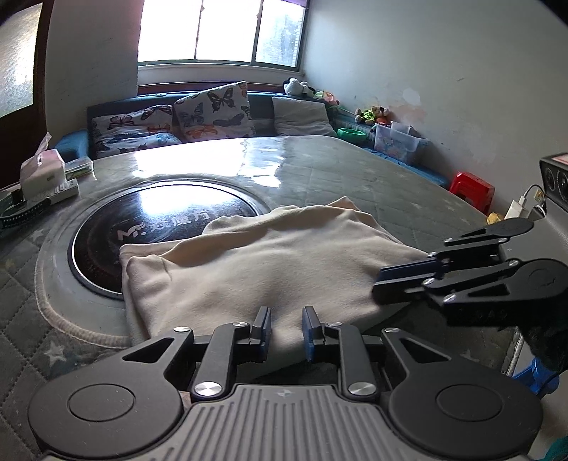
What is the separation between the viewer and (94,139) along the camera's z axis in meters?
1.303

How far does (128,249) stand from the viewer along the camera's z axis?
218 mm

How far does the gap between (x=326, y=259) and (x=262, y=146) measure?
44.6cm

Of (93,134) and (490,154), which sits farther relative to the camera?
(490,154)

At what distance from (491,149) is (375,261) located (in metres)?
2.139

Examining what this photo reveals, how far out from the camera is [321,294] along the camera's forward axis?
192 millimetres

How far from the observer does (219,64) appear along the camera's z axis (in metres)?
2.231

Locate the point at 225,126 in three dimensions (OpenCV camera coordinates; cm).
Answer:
(-45.8, -94.6, 184.1)

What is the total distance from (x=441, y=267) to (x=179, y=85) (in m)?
2.482

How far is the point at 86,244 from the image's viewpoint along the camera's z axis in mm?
233

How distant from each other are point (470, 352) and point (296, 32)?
12.308 ft

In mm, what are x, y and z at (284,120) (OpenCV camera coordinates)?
(-9, -1159, 2175)

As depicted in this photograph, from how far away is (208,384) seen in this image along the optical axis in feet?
0.200

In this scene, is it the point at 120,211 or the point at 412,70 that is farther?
the point at 412,70

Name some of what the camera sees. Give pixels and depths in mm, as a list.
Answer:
- cream-coloured soft knit garment (263, 262): 210 mm
- glossy quilted grey counter (320, 167): 507 mm
- round black induction hob (160, 227): 278 mm

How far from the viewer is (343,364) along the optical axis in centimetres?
7.3

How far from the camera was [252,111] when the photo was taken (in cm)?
204.1

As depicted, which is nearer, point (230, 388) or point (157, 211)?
point (230, 388)
